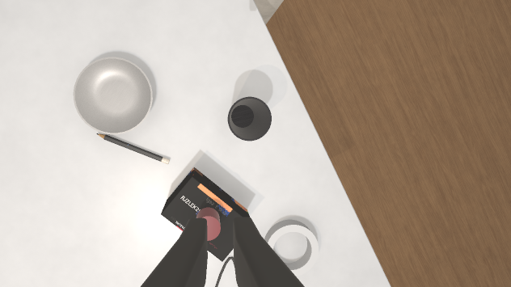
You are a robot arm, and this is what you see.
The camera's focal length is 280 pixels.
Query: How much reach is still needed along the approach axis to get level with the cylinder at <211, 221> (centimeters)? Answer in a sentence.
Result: The remaining forward travel before the fingers are even with the cylinder at <211, 221> is 29.6 centimeters.
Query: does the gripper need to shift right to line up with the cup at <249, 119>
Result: yes
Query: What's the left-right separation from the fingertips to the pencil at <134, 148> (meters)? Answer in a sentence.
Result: For the fingers to line up with the pencil at <134, 148>, the hand should shift 0.158 meters to the left.
